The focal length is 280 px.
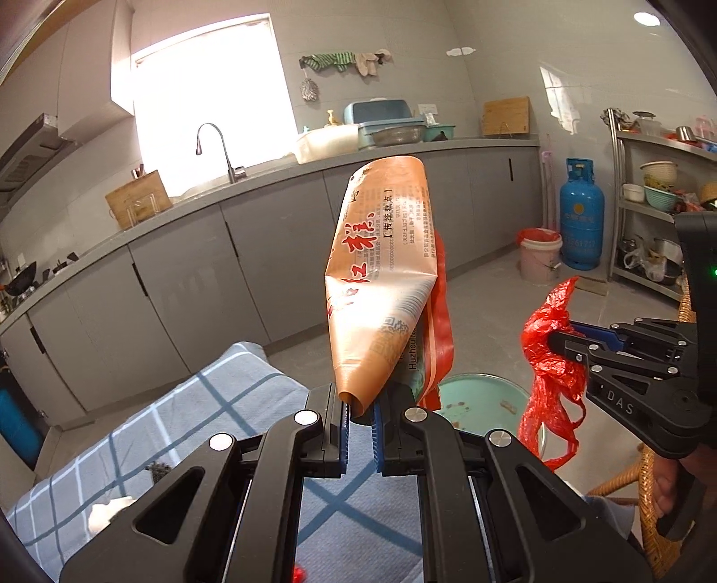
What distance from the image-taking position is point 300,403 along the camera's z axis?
1.045 feet

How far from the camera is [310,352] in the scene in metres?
1.207

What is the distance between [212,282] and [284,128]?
100.4cm

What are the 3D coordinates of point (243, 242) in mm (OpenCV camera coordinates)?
(-435, -200, 1004)

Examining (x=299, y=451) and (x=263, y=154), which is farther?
(x=263, y=154)

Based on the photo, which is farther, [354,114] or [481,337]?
[354,114]

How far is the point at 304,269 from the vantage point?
1146mm

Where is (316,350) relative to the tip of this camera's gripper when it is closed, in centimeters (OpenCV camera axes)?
(-17.4, 21.7, 108.3)

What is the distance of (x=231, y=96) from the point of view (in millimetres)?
1174

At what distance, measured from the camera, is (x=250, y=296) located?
1.090 m

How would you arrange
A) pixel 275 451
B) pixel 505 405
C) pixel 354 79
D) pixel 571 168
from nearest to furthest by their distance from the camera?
pixel 275 451 → pixel 505 405 → pixel 571 168 → pixel 354 79

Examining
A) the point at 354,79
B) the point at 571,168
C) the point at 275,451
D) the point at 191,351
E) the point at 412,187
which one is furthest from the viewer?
the point at 354,79

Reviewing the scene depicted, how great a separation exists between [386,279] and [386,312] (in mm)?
16

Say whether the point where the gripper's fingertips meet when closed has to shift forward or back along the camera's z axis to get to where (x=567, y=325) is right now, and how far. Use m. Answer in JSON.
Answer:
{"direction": "forward", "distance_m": 0.032}

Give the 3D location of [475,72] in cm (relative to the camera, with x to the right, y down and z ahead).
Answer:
(100.4, -184.8, 158.7)

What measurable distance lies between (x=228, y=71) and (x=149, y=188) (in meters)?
0.821

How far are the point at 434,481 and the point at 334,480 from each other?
212mm

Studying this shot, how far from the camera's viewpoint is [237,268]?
1.028 meters

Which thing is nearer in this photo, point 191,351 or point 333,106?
point 191,351

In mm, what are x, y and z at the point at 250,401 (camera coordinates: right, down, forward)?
(-138, 142, 329)

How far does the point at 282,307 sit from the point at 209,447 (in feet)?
3.732

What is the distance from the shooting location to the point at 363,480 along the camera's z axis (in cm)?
21.1

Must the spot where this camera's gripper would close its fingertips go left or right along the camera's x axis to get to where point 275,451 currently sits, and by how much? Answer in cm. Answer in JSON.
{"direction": "left", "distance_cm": 2.1}

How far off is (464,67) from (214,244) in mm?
2351

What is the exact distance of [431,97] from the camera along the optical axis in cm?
162.4

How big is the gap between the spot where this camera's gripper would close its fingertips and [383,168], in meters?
0.110

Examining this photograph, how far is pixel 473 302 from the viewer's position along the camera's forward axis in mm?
1289
